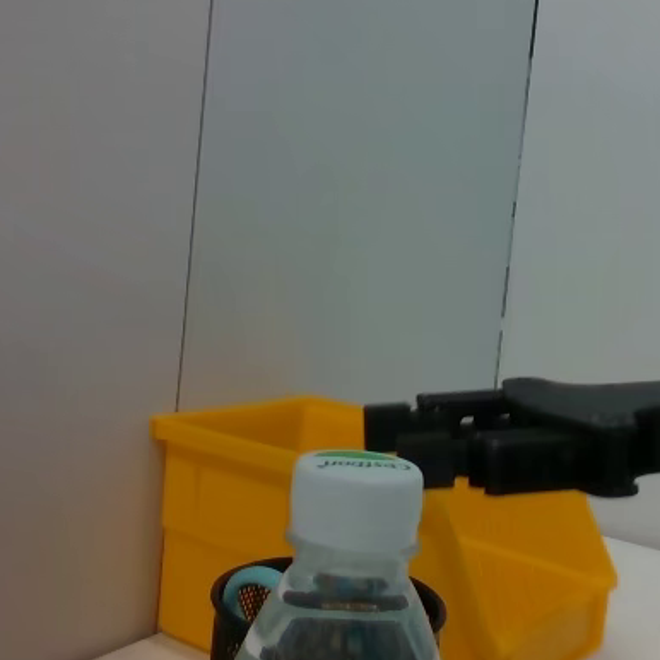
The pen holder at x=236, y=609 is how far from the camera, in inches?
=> Its depth is about 14.4 inches.
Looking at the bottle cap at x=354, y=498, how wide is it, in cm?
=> Probably around 3.1 centimeters.
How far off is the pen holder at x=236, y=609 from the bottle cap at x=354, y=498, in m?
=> Straight line: 0.153 meters.
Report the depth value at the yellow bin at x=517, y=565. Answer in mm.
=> It's about 573 millimeters away.
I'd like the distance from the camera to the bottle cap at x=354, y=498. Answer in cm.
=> It's 23.5 centimeters away.
